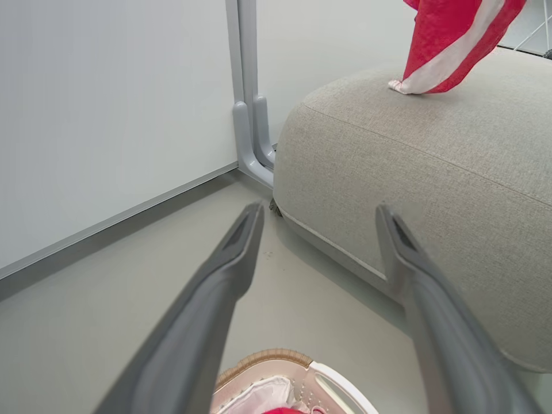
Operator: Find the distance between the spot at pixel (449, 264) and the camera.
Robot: 0.35 meters.
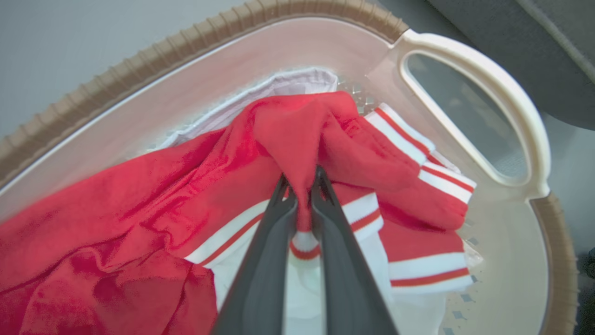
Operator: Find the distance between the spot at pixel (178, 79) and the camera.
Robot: 0.13 meters.
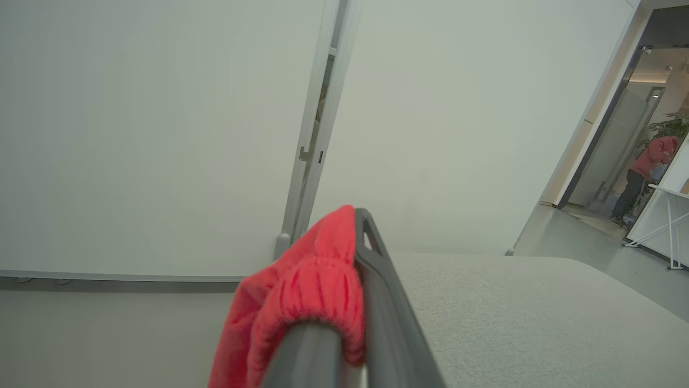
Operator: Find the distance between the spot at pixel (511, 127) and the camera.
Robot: 0.87 meters.
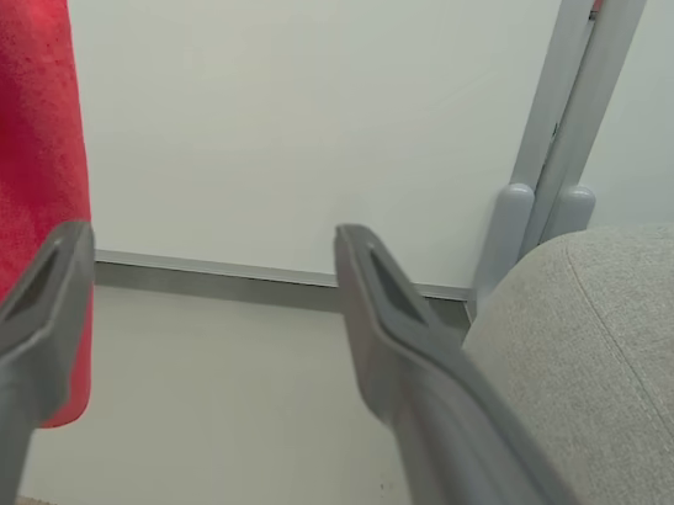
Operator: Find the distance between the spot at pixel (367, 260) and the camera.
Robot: 0.10 meters.
